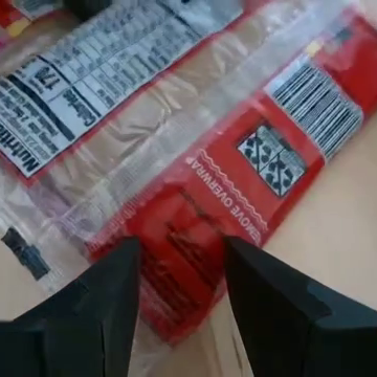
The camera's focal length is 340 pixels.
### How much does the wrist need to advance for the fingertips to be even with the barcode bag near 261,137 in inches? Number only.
1.3

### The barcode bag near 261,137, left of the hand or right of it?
right

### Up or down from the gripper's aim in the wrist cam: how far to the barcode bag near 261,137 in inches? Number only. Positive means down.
-1.1

